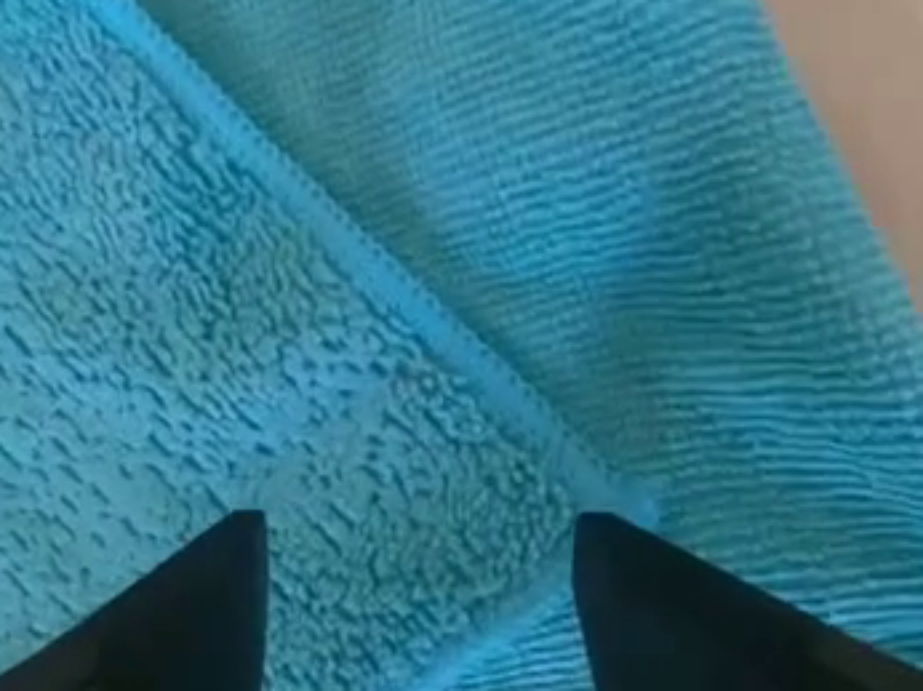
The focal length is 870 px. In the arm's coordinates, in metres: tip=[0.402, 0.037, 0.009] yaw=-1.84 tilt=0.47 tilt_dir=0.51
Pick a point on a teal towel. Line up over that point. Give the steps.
Teal towel: pixel (388, 260)
Going straight down, the gripper lands at: (456, 542)
Offset right in the picture: about -0.010 m
Offset up in the picture: about 0.039 m
Picture right, in the arm's axes = (cos(yaw), sin(yaw)) = (cos(-1.84), sin(-1.84)) = (-0.266, -0.964)
Picture up, in the arm's axes = (-sin(yaw), cos(yaw)) = (0.964, -0.266)
Move = offset right * picture right + offset up * picture up = -0.010 * (-0.266, -0.964) + 0.039 * (0.964, -0.266) = (0.040, -0.001) m
Target = tip + move = (0.402, 0.037) + (0.040, -0.001) = (0.442, 0.036) m
Distance to move = sqrt(0.040^2 + (-0.001)^2) = 0.040 m
Lined up to begin with (within 0.02 m)? 0.040 >= 0.02, so no
